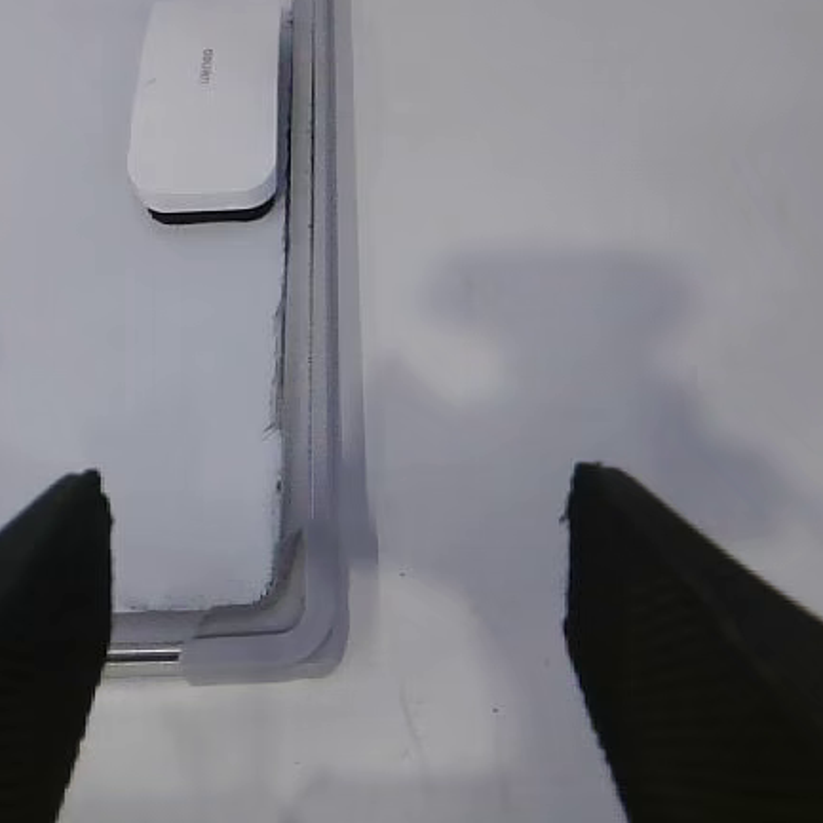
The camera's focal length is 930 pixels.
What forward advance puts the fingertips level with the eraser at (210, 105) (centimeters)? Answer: 31.0
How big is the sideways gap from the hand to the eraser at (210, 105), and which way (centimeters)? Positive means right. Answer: -4.8
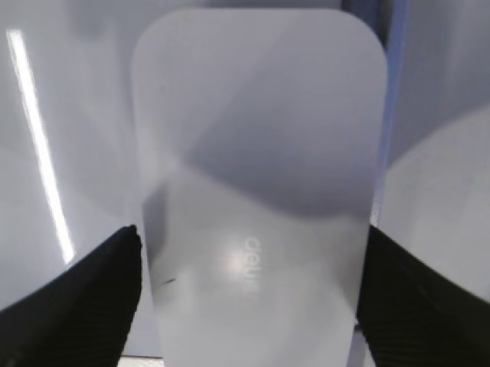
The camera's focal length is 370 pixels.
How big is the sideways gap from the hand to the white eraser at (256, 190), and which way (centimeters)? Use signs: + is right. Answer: 0.3
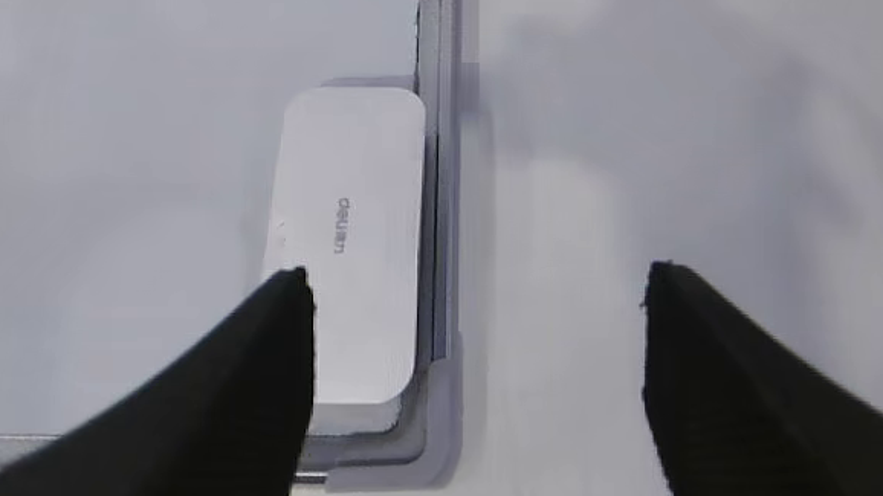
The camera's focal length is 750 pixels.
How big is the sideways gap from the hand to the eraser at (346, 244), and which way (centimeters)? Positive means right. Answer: -4.9
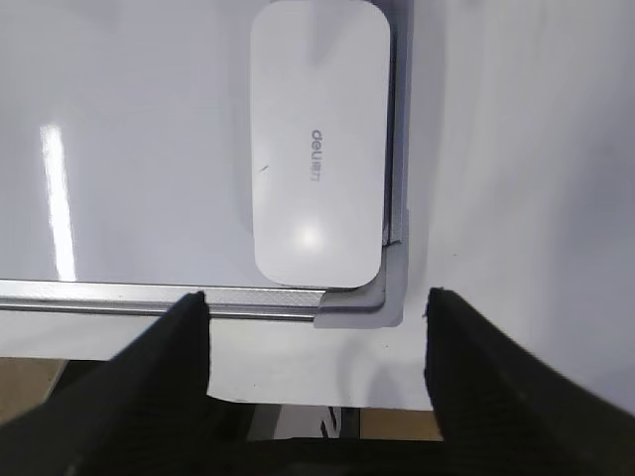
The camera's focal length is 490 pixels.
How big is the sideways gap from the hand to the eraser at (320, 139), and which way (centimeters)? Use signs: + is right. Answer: 0.5
